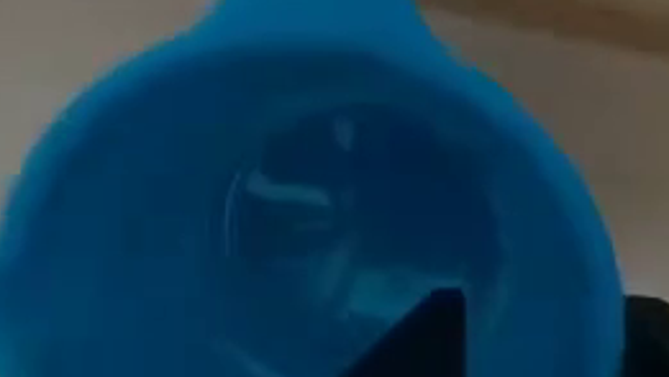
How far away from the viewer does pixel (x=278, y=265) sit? 13.3 cm
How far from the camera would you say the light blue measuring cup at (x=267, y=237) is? 13.3 cm
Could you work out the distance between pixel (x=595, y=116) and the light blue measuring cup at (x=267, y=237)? 5.4 cm
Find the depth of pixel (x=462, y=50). 12.0 cm
